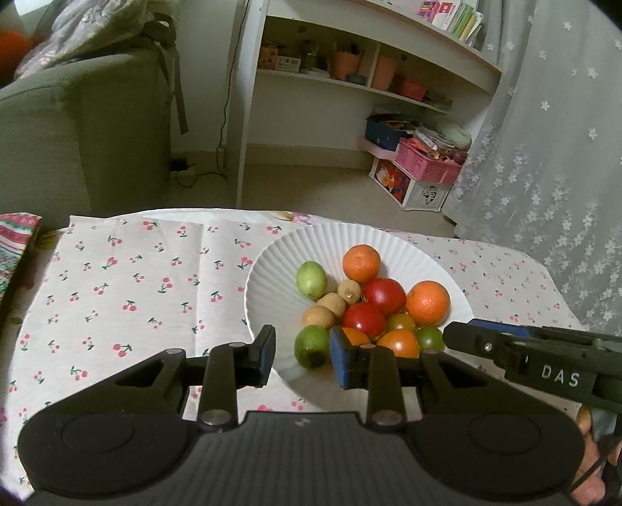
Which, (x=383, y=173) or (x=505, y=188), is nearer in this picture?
(x=505, y=188)

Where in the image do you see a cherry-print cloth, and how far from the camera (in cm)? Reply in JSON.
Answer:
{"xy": [128, 280], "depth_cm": 24.8}

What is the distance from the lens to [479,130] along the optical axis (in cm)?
94.8

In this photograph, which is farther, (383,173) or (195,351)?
(383,173)

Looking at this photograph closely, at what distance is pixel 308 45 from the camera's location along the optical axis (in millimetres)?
860

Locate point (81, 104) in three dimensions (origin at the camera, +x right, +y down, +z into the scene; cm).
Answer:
(-23.7, -17.4, 20.4)

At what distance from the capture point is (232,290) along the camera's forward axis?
0.867 ft

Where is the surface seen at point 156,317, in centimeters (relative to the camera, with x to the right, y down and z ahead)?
(-12.9, 4.4, 22.9)

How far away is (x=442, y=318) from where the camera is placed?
9.12 inches

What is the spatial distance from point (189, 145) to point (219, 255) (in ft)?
3.097

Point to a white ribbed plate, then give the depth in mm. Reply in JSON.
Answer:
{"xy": [272, 288], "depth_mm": 237}

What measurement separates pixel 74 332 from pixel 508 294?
532 millimetres

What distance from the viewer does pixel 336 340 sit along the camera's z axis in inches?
5.12

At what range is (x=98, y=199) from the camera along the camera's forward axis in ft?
0.953

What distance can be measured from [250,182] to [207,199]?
0.214 metres

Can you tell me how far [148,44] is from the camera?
1.405ft

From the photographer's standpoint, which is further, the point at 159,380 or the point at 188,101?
the point at 188,101

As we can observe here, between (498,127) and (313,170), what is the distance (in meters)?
0.826

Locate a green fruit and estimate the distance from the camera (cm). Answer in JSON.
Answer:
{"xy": [311, 346], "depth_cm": 18.5}

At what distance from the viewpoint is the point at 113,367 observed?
185 mm
